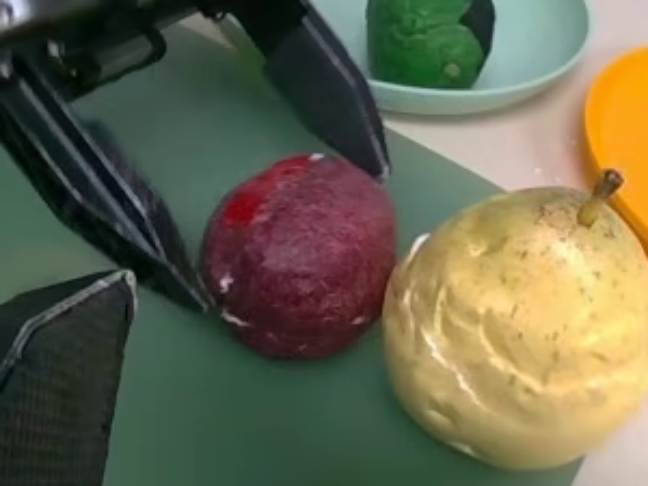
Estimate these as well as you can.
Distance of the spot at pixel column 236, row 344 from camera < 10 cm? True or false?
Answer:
False
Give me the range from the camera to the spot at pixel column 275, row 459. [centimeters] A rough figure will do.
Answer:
24 cm
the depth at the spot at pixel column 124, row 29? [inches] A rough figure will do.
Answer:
10 in
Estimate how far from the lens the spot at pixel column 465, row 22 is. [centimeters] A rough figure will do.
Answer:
36 cm
